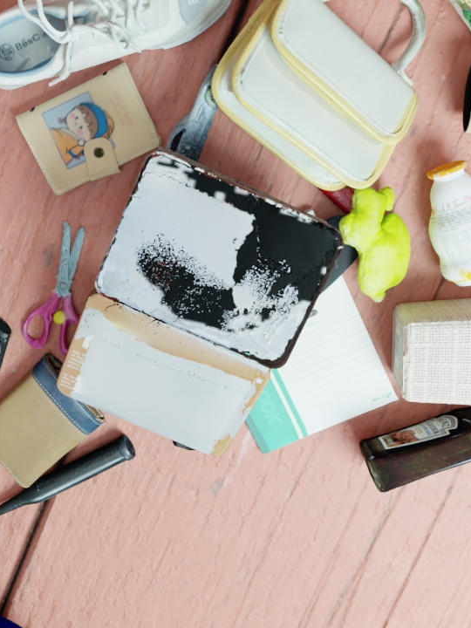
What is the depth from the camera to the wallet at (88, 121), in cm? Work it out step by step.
Edge pixels: (33, 157), (143, 102)
Actual size across the line of sight ≈ 11.4 cm
Size in pixels = √((143 - 33)² + (157 - 102)²) = 123 px
Focal length ≈ 800 px
Distance = focal length × actual size / size in pixels = 800 × 11.4 / 123 = 74.1 cm
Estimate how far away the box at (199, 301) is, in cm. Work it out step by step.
Edge pixels: (250, 187), (143, 427)
Actual size across the line of sight ≈ 23.1 cm
Size in pixels = √((250 - 143)² + (427 - 187)²) = 263 px
Distance = focal length × actual size / size in pixels = 800 × 23.1 / 263 = 70.3 cm
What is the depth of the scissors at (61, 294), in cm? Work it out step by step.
Edge pixels: (84, 228), (37, 349)
Actual size across the line of sight ≈ 12.7 cm
Size in pixels = √((84 - 37)² + (349 - 228)²) = 130 px
Distance = focal length × actual size / size in pixels = 800 × 12.7 / 130 = 78.2 cm
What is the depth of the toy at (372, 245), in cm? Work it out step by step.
Edge pixels: (358, 189), (393, 287)
Actual size across the line of sight ≈ 9.5 cm
Size in pixels = √((393 - 358)² + (287 - 189)²) = 104 px
Distance = focal length × actual size / size in pixels = 800 × 9.5 / 104 = 73.1 cm
